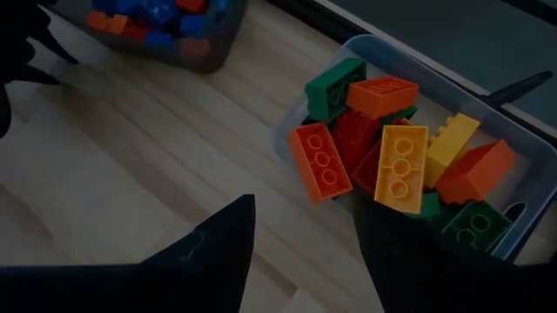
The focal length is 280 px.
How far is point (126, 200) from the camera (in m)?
0.330
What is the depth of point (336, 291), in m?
0.283
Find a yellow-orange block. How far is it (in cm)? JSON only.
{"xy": [399, 186], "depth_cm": 20.9}
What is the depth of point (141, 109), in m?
0.351
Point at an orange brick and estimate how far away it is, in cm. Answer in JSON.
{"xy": [381, 96], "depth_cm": 21.7}
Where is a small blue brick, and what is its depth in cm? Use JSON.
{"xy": [157, 39], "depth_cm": 32.0}
